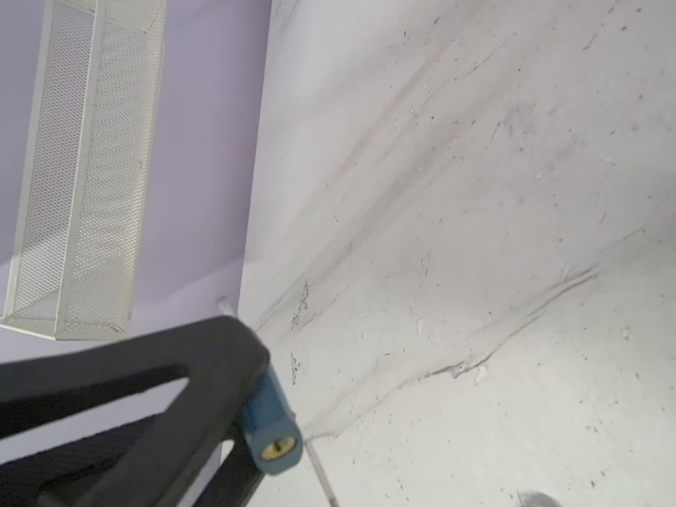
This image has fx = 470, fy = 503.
The spot at (514, 306) is how far from the camera in inches? Answer: 9.0 inches
Quick one: depth of the spot at (121, 263) in inches? Answer: 17.3 inches
How far does the spot at (280, 401) lie from the point of view of this shot in inches? Answer: 4.0 inches
At what distance from the camera does the spot at (537, 304) appear in inches? Answer: 8.5 inches
How far away from the viewer does the spot at (356, 173) sit in inches? Answer: 15.1 inches
